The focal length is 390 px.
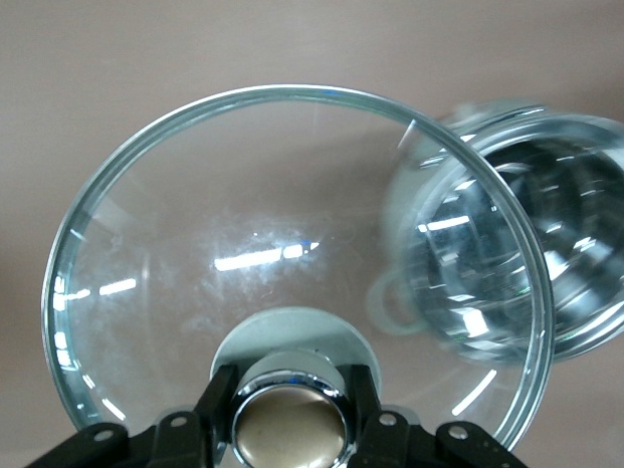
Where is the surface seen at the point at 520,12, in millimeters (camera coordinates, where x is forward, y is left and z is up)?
(389, -210, 224)

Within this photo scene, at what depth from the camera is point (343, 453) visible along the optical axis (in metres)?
0.127

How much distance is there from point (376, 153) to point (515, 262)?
25.9 cm

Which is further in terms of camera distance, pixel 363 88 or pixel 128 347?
pixel 363 88

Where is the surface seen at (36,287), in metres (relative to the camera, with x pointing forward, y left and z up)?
(0.526, 0.372, -0.073)

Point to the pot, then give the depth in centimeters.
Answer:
(594, 234), 38.0 centimeters

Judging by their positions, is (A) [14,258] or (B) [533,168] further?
(A) [14,258]

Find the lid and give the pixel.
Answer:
[295,235]

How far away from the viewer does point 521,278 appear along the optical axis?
7.27 inches

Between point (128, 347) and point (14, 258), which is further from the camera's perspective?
point (14, 258)

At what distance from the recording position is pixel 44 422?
23.83 inches

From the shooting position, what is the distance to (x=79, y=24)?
1.366 feet

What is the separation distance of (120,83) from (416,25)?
32.6 centimetres

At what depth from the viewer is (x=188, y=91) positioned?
1.420ft

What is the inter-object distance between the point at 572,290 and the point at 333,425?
15.01 inches

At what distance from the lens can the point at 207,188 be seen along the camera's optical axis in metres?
0.401

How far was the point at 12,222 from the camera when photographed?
496 millimetres

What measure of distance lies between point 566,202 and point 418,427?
0.365 metres

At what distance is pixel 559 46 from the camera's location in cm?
39.7
